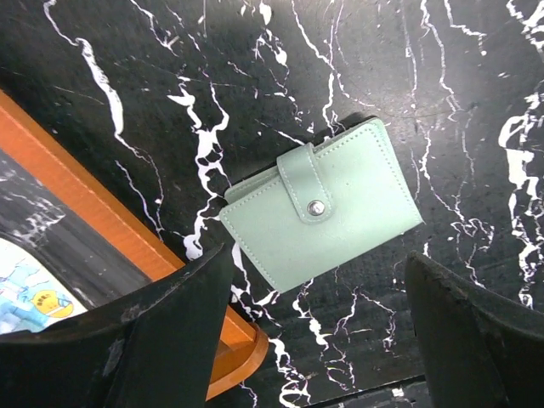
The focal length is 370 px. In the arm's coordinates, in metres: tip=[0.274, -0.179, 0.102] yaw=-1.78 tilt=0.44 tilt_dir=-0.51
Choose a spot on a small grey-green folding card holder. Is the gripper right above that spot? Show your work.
Small grey-green folding card holder: pixel (319, 208)
Going straight down, the gripper lands at: (301, 187)
Offset right in the picture ≈ 0.009 m
Offset up in the picture ≈ -0.014 m
Picture right, in the arm's axes = (cos(yaw), sin(yaw)) = (cos(-1.78), sin(-1.78)) = (-0.208, -0.978)
Picture up, in the arm's axes = (-sin(yaw), cos(yaw)) = (0.978, -0.208)
Move = offset right · picture right + offset up · picture up = 0.009 · (-0.208, -0.978) + (-0.014) · (0.978, -0.208) = (-0.016, -0.006) m
Target = tip + move = (0.274, -0.179) + (-0.016, -0.006) = (0.258, -0.185) m
Length of the move = √((-0.016)² + (-0.006)²) = 0.017 m
Lined up (within 0.02 m)? 0.017 < 0.02, so yes
